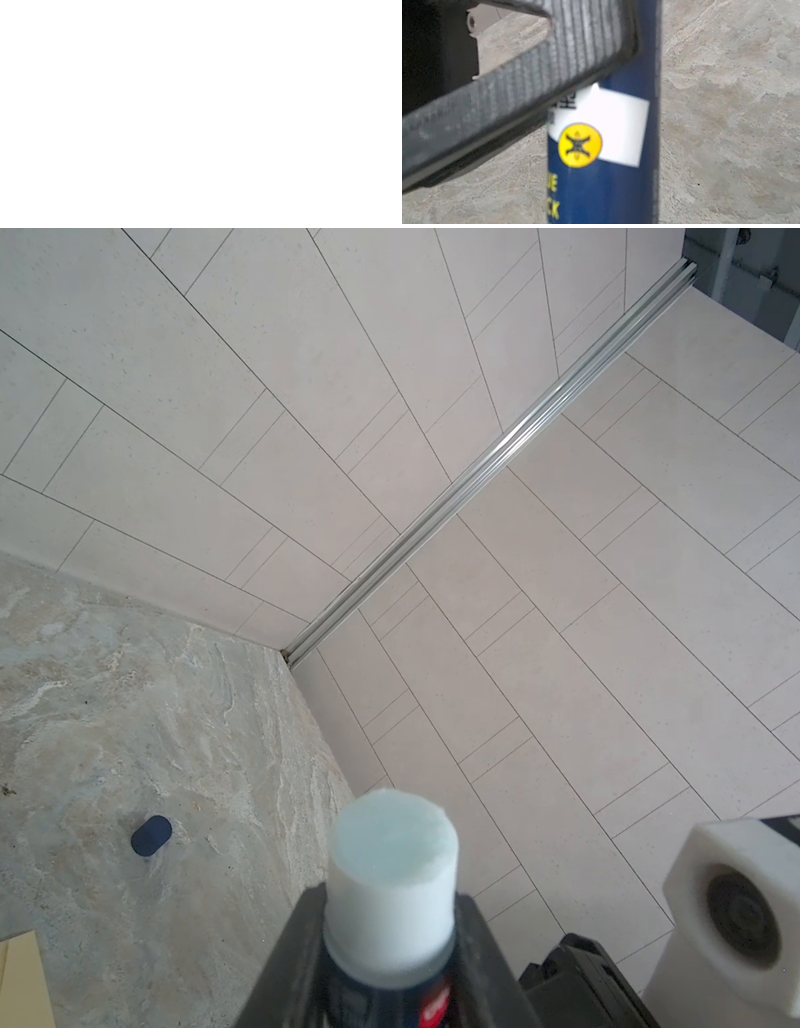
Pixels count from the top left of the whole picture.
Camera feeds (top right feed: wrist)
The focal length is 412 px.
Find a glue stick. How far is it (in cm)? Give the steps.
Location: (603, 173)
Opposite edges: (546, 123), (659, 125)
Apparent size = √((659 − 546)² + (125 − 123)²) = 113 px
Real size ≈ 2.4 cm
Depth = focal length × real size ÷ apparent size = 412 × 2.4 ÷ 113 = 8.8 cm
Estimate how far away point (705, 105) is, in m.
0.46
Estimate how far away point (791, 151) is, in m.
0.41
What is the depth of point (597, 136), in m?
0.08
